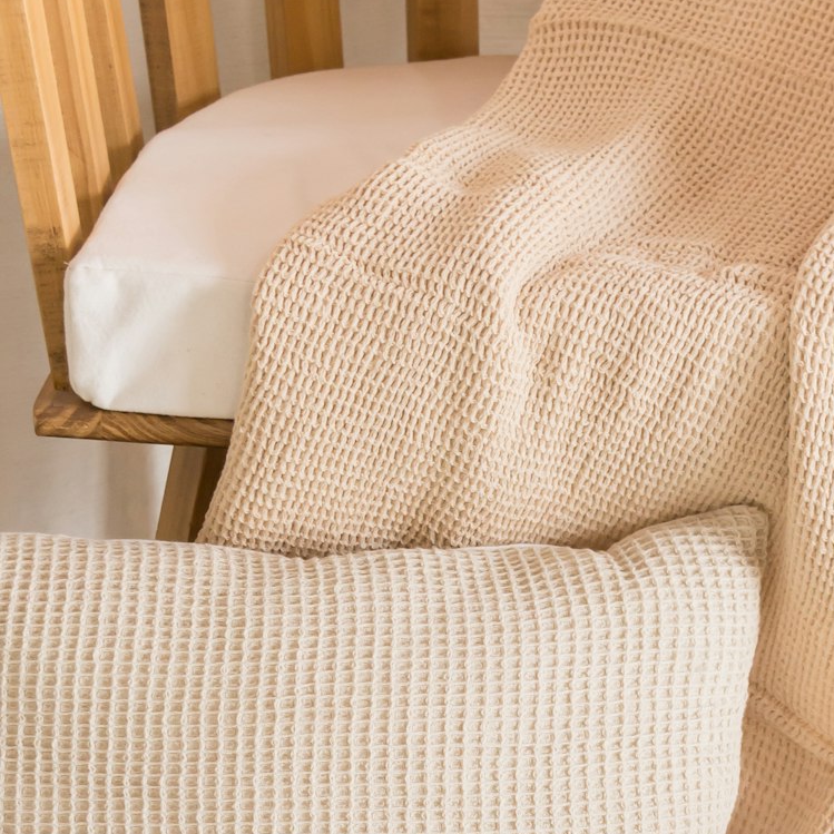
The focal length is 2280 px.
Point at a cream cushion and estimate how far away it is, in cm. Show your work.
Location: (233, 223)
Endpoints: (72, 376), (508, 56)
Span in the image = sqrt((508 - 72)**2 + (376 - 56)**2) = 541 px
True span ~ 34.0 cm
Distance = focal length * true span / span in the image = 2280 * 34.0 / 541 = 143.3 cm
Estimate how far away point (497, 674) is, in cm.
133.6
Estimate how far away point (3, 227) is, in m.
1.81
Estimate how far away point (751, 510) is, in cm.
142.2
